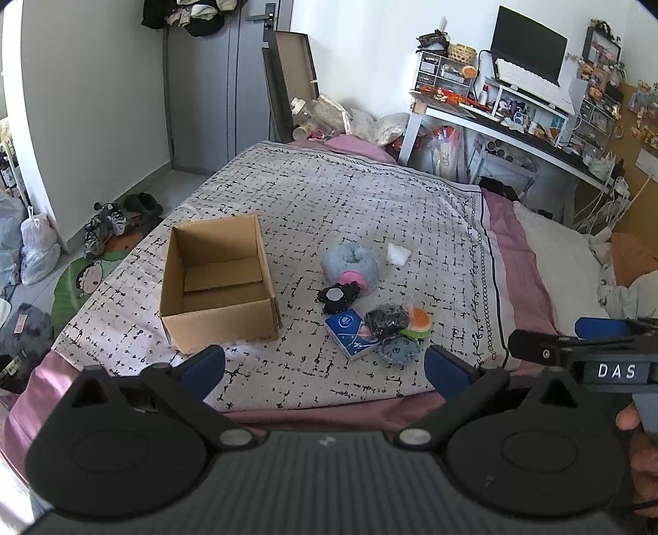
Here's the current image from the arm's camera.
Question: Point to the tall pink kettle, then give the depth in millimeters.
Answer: I can't answer that: there isn't a tall pink kettle in the photo.

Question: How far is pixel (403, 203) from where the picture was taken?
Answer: 739 mm.

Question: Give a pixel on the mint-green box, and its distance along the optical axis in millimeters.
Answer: This image doesn't seem to have a mint-green box in it.

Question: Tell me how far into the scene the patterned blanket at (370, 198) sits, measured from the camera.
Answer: 749 mm.

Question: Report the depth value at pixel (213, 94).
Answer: 1377 mm.

